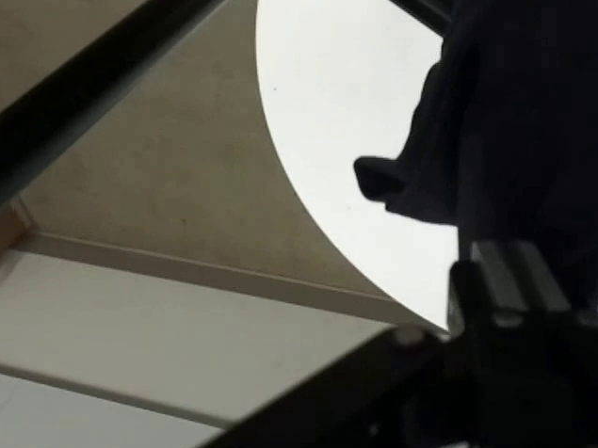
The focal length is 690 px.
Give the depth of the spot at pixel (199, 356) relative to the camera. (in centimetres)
Roughly 229.5 cm.
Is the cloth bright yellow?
No, the cloth is very dark, almost black.
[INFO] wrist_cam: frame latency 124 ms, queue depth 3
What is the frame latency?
124 ms
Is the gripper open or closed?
Can't tell from this view
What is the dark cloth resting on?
A white surface with a curved edge
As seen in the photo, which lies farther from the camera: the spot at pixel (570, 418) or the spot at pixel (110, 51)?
The spot at pixel (110, 51).
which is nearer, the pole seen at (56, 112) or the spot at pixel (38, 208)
The pole seen at (56, 112).
